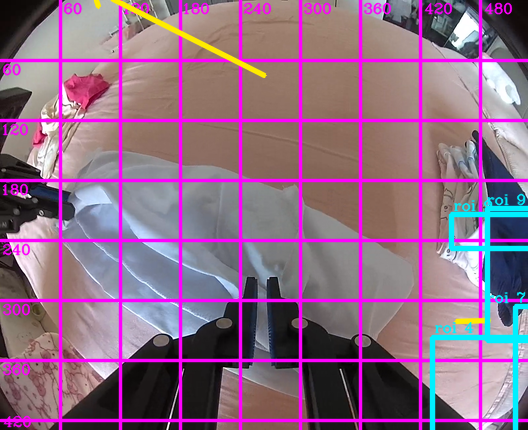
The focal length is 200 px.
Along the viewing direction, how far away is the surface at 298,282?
About 126 millimeters
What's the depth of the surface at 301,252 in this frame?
About 131 millimeters
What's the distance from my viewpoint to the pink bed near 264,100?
About 192 millimeters
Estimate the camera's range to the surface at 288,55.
About 218 millimeters
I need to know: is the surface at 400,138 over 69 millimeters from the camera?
Yes
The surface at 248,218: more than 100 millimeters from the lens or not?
Yes
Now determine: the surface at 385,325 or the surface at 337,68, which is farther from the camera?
The surface at 337,68
